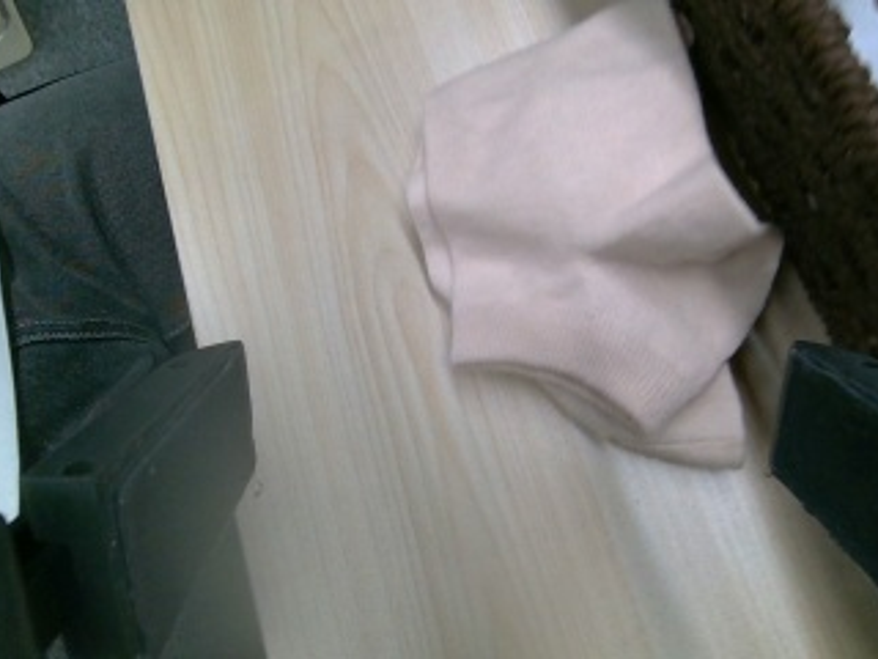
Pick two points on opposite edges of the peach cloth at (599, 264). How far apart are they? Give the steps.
Actual size ≈ 13.4 cm
Endpoints: (505, 59), (691, 463)
Apparent size = √((691 − 505)² + (463 − 59)²) = 445 px
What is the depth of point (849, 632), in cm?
15.6
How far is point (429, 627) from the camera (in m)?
0.17
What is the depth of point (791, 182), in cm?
16.5
